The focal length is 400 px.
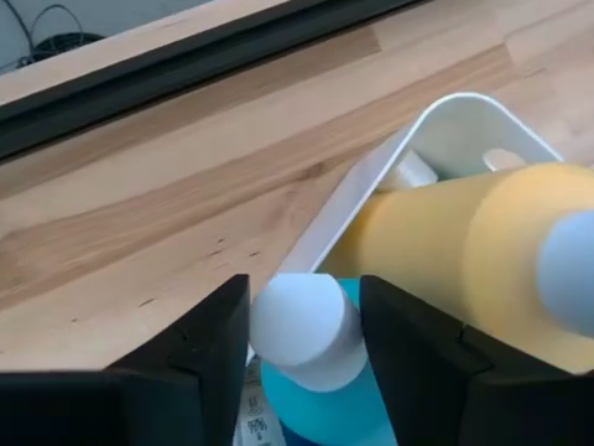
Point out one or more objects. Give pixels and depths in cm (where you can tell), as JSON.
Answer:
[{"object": "teal bottle", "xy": [312, 384], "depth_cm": 10.2}, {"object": "yellow bottle", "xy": [477, 268]}]

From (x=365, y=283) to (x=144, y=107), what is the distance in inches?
6.30

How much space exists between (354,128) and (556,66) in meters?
0.139

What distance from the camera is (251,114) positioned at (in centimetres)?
21.8

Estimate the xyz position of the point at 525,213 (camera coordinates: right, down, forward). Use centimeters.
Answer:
(6.4, -0.3, 11.6)

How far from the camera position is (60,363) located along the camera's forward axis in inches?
7.72

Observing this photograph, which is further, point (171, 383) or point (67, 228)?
point (67, 228)

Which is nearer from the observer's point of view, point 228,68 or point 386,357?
point 386,357

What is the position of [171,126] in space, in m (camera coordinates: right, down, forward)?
(-0.067, -0.051, 0.209)

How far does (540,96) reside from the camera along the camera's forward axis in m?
0.257

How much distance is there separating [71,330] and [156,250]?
0.059m

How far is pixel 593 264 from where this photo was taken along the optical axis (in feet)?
0.300

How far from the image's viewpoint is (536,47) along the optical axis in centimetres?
25.6

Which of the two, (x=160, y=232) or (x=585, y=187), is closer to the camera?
(x=585, y=187)

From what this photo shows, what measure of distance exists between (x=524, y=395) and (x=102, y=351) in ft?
0.671

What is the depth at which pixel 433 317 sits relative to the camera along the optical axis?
0.258ft

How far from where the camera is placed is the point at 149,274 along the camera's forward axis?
20.6cm

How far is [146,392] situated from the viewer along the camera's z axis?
0.133 feet
